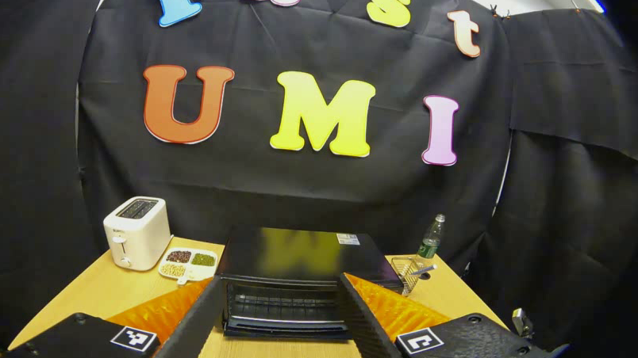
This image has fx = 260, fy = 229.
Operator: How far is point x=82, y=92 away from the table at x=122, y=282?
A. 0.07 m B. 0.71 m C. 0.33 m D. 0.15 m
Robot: B.
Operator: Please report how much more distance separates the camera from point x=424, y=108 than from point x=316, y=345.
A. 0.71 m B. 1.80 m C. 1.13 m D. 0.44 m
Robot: D.
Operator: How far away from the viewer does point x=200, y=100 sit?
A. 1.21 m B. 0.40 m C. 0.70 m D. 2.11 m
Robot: C.
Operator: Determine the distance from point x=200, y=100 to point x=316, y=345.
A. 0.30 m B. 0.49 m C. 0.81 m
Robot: C.
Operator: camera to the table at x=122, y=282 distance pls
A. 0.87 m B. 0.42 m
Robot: B.
